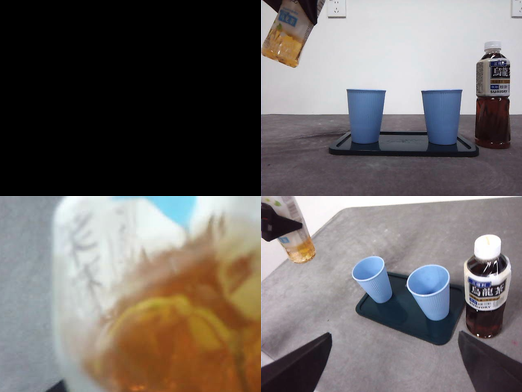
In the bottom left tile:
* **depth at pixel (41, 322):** 45.0cm.
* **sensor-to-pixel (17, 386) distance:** 41.9cm.
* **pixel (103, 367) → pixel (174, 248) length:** 17.7cm.
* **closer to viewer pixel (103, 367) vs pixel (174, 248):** Pixel (103, 367).
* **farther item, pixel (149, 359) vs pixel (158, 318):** Pixel (158, 318).
